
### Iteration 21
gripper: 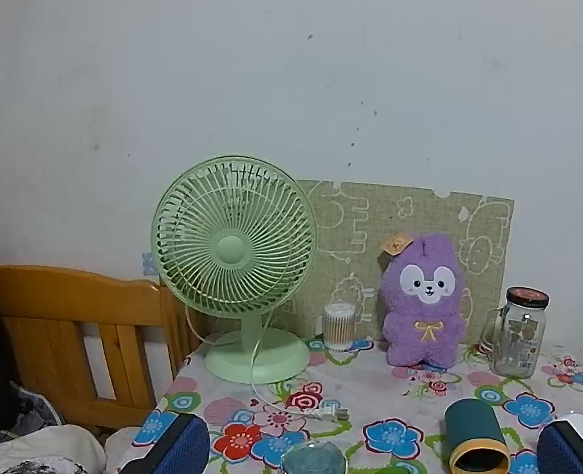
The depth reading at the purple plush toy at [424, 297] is 0.591 meters.

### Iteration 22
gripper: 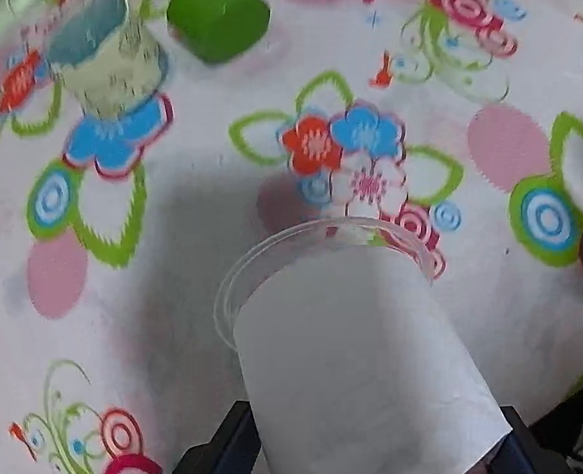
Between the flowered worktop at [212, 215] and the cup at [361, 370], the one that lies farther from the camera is the flowered worktop.
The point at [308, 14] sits 0.248 meters from the camera.
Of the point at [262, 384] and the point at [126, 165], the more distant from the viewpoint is the point at [126, 165].
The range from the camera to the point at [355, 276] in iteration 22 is 0.102 meters.
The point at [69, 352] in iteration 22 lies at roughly 0.208 meters from the camera.
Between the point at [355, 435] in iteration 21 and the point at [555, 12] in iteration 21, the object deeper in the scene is the point at [555, 12] in iteration 21.
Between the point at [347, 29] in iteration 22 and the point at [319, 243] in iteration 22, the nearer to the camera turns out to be the point at [319, 243] in iteration 22.
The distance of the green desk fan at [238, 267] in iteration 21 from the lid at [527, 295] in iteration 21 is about 0.433 meters.
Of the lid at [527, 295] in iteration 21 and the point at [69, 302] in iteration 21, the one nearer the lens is the lid at [527, 295] in iteration 21.
